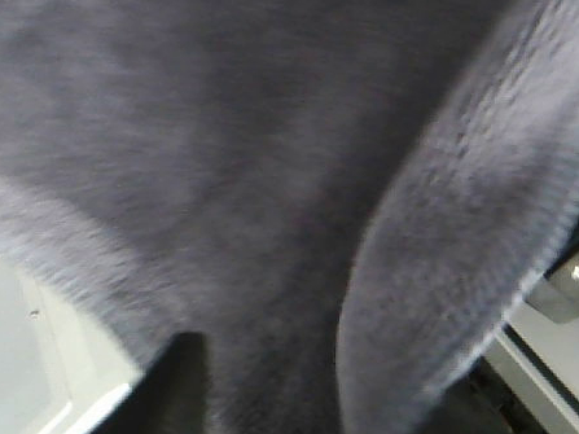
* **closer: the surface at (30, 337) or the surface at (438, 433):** surface at (438, 433)
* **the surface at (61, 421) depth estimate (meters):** 0.82
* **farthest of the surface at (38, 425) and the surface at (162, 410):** surface at (38, 425)
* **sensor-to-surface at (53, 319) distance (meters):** 0.92
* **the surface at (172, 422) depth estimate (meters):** 0.10
